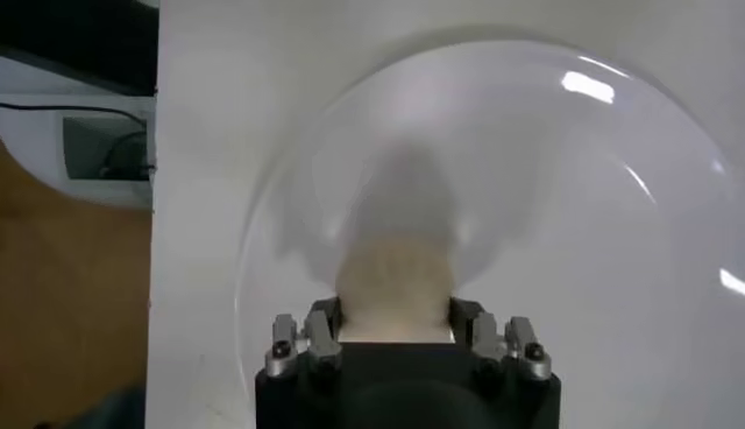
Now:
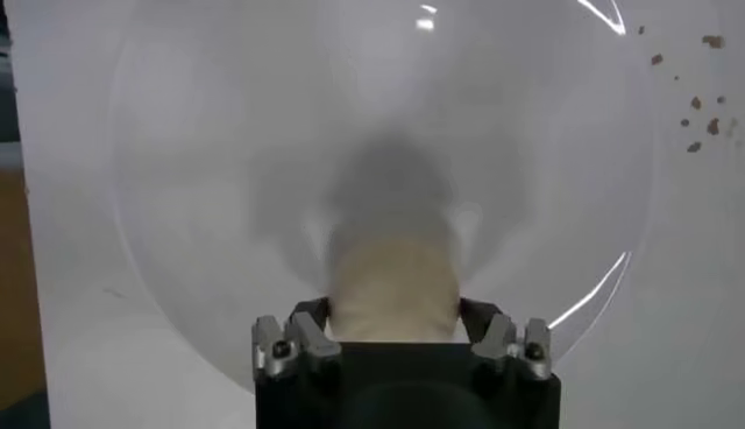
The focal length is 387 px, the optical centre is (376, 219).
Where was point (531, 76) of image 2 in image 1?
[638, 235]
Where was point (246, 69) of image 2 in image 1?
[364, 210]
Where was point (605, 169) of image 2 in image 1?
[711, 334]
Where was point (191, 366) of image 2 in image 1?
out of view
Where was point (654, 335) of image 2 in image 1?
out of view
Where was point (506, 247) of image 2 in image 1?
[602, 402]
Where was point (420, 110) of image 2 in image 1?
[526, 259]
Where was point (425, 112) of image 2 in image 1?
[530, 262]
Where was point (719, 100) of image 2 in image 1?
out of view
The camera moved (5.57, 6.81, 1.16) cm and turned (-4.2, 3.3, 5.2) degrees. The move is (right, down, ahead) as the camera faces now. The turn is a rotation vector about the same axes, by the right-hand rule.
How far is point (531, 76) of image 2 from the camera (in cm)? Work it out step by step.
Same point in image 1: (638, 235)
Lens distortion: small
With the camera's turn undone = (638, 235) rotated by (4.2, -3.3, -5.2) degrees = (606, 185)
Disparity in y = 185 - 76 = 109 px
Pixels from centre = 185 - 219 = -34 px
Depth = (focal length * move down - pixels from centre * move ahead) / disparity = (387 * 6.81 - (-34) * 1.16) / 109 = (2635.47 - (-39.44)) / 109 = 2674.91 / 109 = 24.5 cm
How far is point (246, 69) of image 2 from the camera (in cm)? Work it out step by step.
Same point in image 1: (364, 210)
Lens distortion: small
With the camera's turn undone = (364, 210) rotated by (4.2, -3.3, -5.2) degrees = (339, 184)
Disparity in y = 184 - 69 = 115 px
Pixels from centre = 184 - 219 = -35 px
Depth = (focal length * move down - pixels from centre * move ahead) / disparity = (387 * 6.81 - (-35) * 1.16) / 115 = (2635.47 - (-40.6)) / 115 = 2676.07 / 115 = 23.3 cm
